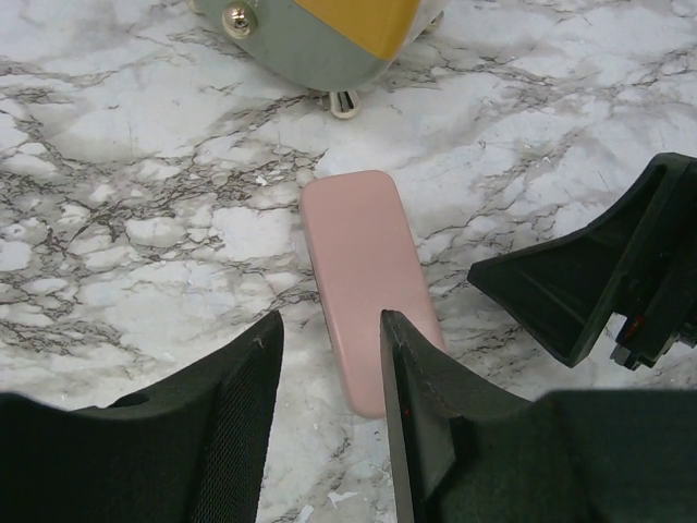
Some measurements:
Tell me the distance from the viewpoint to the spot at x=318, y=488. roughly 264 millimetres
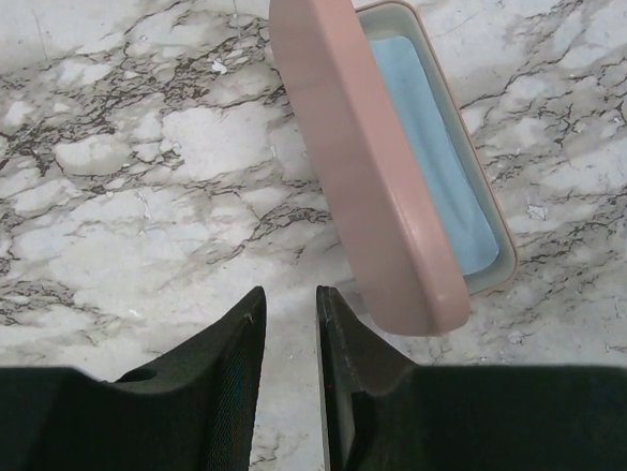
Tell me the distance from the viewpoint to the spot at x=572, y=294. roughly 222 millimetres
